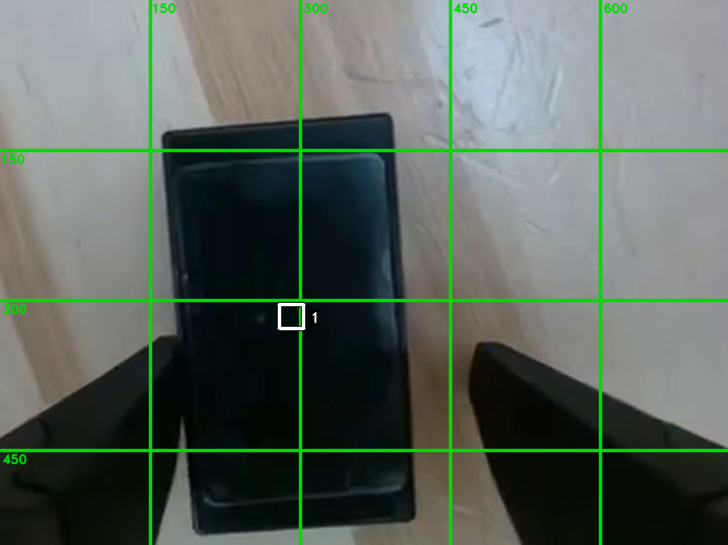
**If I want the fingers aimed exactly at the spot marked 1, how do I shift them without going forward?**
Left: 0.8 cm, up: 2.0 cm.

